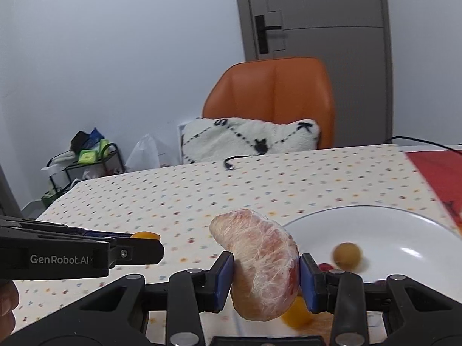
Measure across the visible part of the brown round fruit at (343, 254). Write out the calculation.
Real size ≈ 2.8 cm
Edge pixels: (332, 251), (361, 261)
Apparent size = √((361 - 332)² + (261 - 251)²) = 31 px
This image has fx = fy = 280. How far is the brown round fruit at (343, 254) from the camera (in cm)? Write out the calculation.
Depth = focal length · real size / apparent size = 280 · 2.8 / 31 = 25.3 cm
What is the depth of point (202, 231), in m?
0.346
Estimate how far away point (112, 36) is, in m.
1.436
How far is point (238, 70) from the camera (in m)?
0.951
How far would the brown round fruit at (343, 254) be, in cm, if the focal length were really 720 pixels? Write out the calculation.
Depth = focal length · real size / apparent size = 720 · 2.8 / 31 = 65.0 cm
